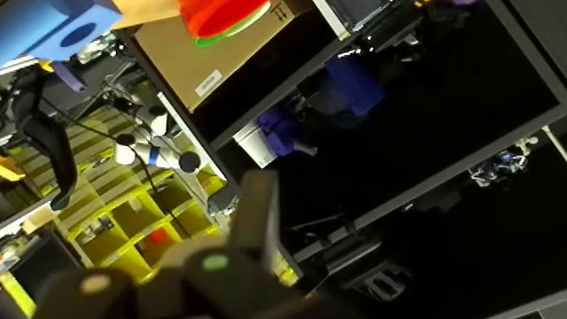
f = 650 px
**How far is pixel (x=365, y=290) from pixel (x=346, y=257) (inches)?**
5.6 inches

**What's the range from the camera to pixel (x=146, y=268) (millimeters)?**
3660 millimeters

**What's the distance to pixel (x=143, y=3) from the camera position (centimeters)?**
77.0 centimeters

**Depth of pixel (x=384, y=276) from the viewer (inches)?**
66.9 inches

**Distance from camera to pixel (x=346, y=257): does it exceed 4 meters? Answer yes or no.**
no

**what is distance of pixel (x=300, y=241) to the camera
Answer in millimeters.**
1720 millimeters

